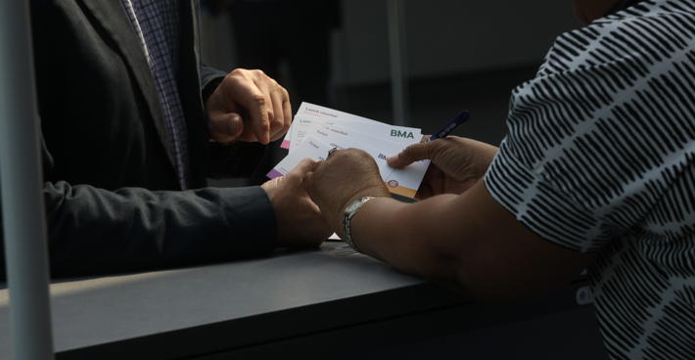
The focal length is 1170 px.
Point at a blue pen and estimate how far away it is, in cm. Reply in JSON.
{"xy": [451, 125], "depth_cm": 142.4}
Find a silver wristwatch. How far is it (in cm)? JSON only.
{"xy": [349, 218], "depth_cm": 131.9}
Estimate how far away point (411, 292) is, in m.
1.196
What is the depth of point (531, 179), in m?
1.130
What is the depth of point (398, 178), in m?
1.436
